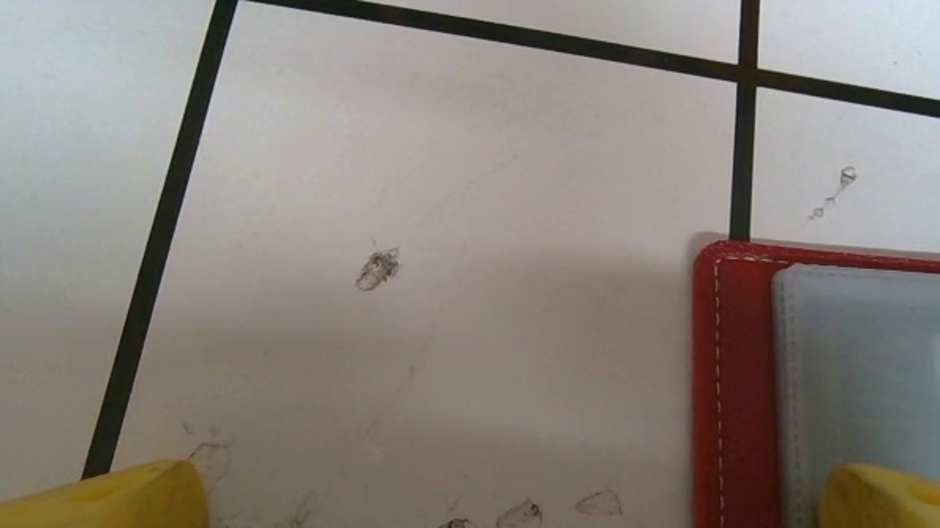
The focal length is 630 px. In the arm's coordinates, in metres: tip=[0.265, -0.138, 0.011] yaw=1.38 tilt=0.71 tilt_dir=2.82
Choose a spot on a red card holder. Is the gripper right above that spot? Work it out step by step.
Red card holder: pixel (735, 445)
Where the gripper would land: (507, 490)
Error right in the image ≈ 0.037 m
Error up in the image ≈ 0.007 m
Image right, in the arm's axes = (cos(yaw), sin(yaw)) = (cos(1.38), sin(1.38)) = (0.190, 0.982)
Image up, in the arm's axes = (-sin(yaw), cos(yaw)) = (-0.982, 0.190)
Move = error right × image right + error up × image up = 0.037 × (0.190, 0.982) + 0.007 × (-0.982, 0.190) = (0.000, 0.038) m
Target = tip + move = (0.265, -0.138) + (0.000, 0.038) = (0.265, -0.100) m
Distance to move = √(0.000² + 0.038²) = 0.038 m
Lined up (within 0.02 m)? 0.038 ≥ 0.02, so no
